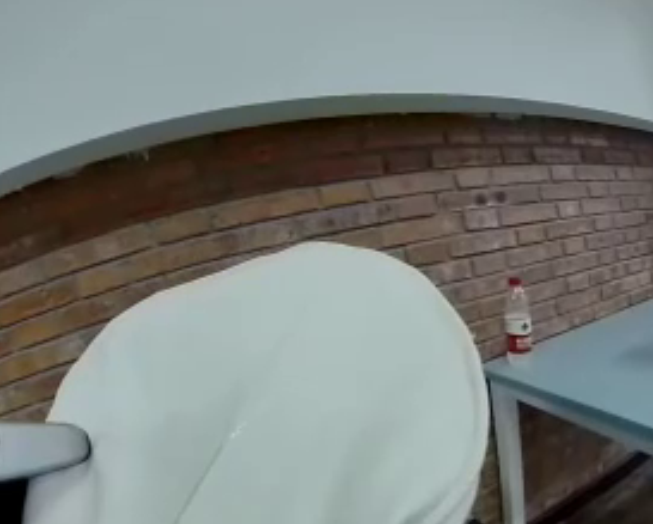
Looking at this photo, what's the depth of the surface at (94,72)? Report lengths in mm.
I'd estimate 612 mm.
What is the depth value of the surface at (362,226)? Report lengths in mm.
Roughly 857 mm.
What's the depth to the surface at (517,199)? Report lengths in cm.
Approximately 98.0 cm.
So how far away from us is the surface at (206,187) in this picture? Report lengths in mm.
Estimated at 778 mm.
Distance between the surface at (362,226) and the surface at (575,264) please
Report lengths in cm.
Approximately 73.8 cm.
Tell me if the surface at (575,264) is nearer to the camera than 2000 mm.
yes
